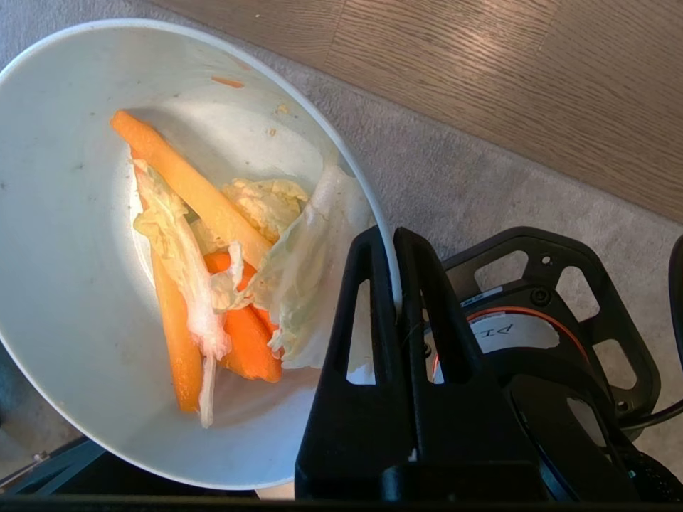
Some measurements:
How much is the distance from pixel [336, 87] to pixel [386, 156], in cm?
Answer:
Approximately 13.9 centimetres.
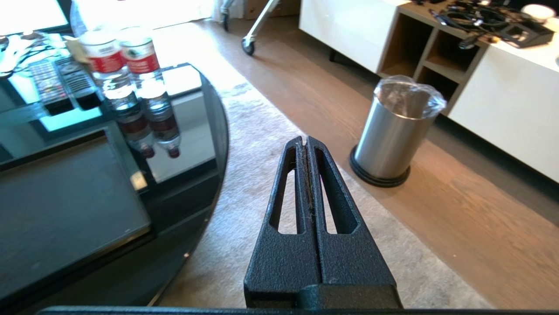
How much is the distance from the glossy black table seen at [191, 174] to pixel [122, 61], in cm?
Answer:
Approximately 28.3 centimetres.
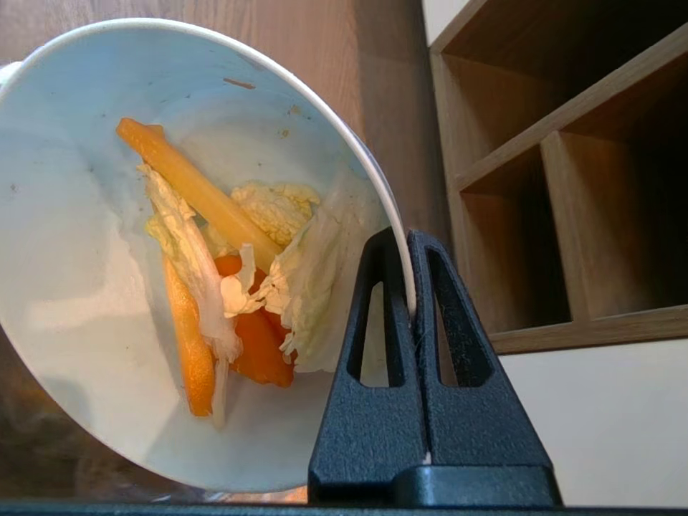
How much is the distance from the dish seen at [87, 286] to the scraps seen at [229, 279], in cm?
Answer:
Approximately 4.7 centimetres.
